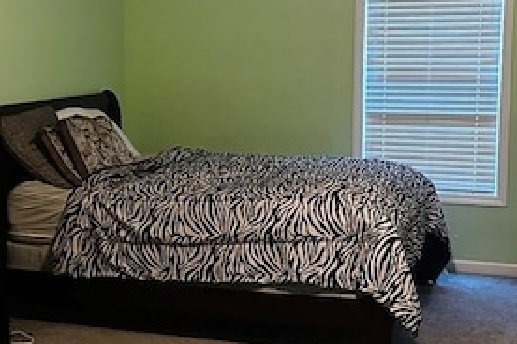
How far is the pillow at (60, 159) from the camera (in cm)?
458.6
